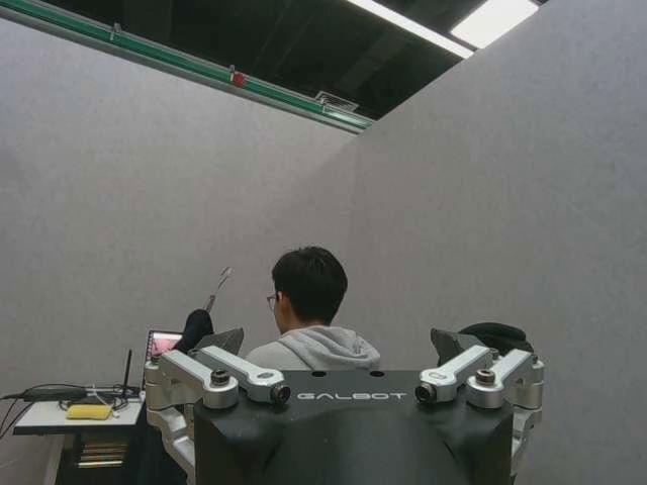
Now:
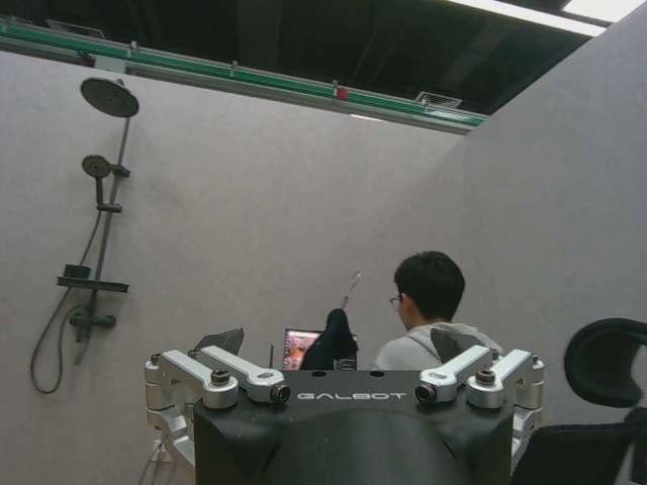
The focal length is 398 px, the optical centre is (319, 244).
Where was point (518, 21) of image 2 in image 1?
[411, 35]
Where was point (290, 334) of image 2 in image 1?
[154, 337]
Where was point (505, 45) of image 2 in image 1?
[400, 59]
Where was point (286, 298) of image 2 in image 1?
[154, 295]
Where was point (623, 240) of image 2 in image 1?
[493, 246]
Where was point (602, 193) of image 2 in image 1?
[477, 199]
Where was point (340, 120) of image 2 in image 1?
[228, 102]
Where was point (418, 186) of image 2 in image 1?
[308, 181]
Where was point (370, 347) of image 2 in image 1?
[248, 349]
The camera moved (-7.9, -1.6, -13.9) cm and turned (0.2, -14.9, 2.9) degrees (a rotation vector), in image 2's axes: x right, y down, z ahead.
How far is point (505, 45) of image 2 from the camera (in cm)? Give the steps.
Same point in image 1: (400, 59)
Lens distortion: small
Corrected for the turn = (400, 59) rotated by (-0.2, 14.9, -2.9) degrees = (505, 37)
Parallax in y = 37 - 45 = -8 px, too small to triangulate
Estimated depth ≈ 428.0 cm
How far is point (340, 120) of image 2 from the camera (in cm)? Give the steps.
Same point in image 1: (228, 102)
Lens distortion: small
Corrected for the turn = (228, 102) rotated by (-0.2, 14.9, -2.9) degrees = (326, 109)
Parallax in x = 326 - 340 = -14 px
Pixels from centre = 326 - 319 = 7 px
Depth = (focal length · move right - pixels from centre · move ahead) / parallax = (398 · (-7.9) - 7 · (-13.9)) / (-14) = (-3144.2 - (-97.3)) / (-14) = -3046.9 / (-14) = 217.6 cm
